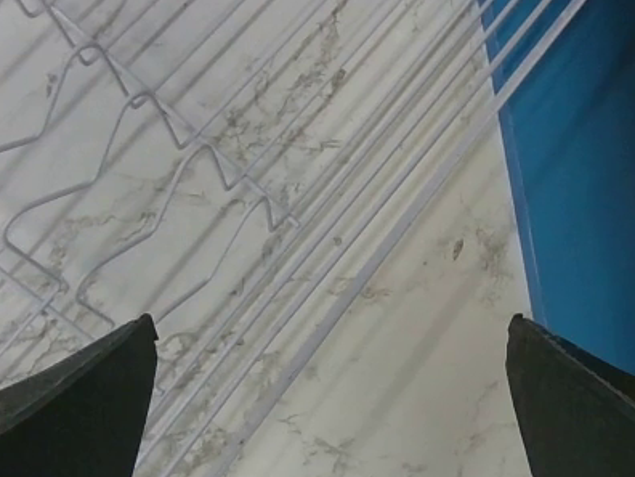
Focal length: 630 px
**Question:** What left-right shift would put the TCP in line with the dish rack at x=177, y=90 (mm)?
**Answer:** Laterally, the dish rack at x=177, y=90 lies away from the gripper tips by 83 mm left.

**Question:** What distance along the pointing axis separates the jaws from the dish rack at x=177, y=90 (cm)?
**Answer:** The approach-axis offset between the TCP and the dish rack at x=177, y=90 is 20.2 cm.

